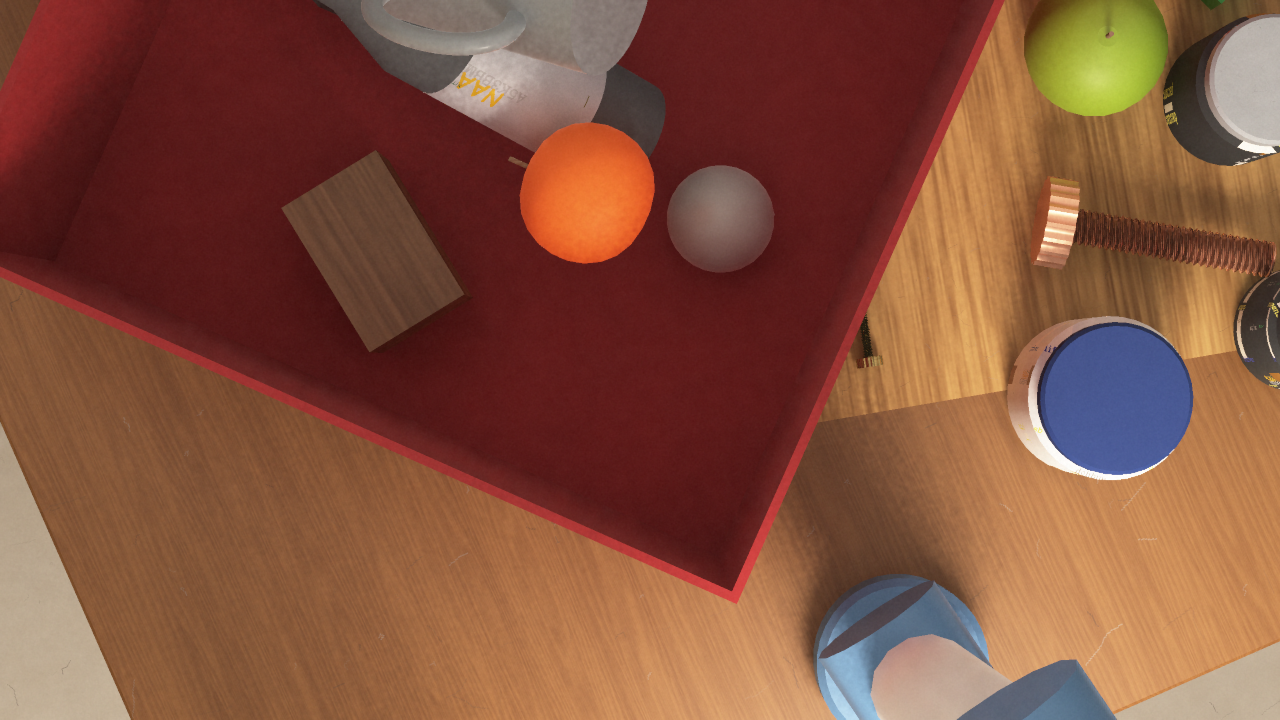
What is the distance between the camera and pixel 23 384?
53.56 inches

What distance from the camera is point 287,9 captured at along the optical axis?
1358 millimetres

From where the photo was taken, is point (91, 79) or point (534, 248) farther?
point (534, 248)

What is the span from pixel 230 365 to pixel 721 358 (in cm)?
30.5

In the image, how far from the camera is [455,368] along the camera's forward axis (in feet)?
4.454

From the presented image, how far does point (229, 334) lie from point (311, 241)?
0.098m

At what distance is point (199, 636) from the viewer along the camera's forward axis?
1.360 metres

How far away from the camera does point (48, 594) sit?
225.9cm

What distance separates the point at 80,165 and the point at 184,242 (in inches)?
2.81

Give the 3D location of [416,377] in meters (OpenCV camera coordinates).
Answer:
(-0.121, 0.009, 1.357)

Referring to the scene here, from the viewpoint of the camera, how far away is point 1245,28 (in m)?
1.254

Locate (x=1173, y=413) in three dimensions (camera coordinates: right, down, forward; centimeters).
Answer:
(26.7, 2.7, 126.0)

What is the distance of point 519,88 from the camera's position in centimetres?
123.6

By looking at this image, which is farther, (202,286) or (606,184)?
(202,286)

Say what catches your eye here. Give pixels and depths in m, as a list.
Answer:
- ball (720, 218): 1.301 m
- block (377, 252): 1.290 m

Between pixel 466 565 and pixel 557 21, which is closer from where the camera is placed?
pixel 557 21

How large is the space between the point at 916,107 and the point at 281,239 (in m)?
0.350

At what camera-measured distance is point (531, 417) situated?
135.7 cm
